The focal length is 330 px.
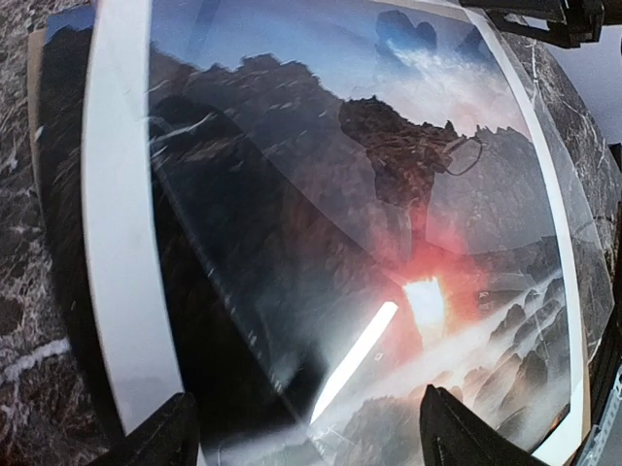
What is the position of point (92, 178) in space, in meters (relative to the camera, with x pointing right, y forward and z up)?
(-0.080, 0.109, 0.021)

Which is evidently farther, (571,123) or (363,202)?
(571,123)

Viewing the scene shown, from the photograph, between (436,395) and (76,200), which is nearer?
(436,395)

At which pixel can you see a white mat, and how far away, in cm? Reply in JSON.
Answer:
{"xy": [121, 243], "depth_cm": 10.9}

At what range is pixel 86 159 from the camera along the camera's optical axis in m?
0.11

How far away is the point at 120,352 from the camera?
0.337 ft

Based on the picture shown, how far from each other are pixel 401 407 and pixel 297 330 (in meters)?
0.06

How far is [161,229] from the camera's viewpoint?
115 mm

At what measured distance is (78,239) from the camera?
104 millimetres

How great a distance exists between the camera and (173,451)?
0.239 feet

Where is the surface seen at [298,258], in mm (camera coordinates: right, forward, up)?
(-2, 131, -10)

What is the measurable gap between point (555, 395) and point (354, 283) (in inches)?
7.79

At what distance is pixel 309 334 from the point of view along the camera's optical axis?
5.00 inches

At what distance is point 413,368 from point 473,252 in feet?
0.23

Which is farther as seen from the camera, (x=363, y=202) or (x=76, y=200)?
(x=363, y=202)

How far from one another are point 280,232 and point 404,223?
6.0cm

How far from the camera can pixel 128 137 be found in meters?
0.12

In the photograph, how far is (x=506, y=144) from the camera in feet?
0.65
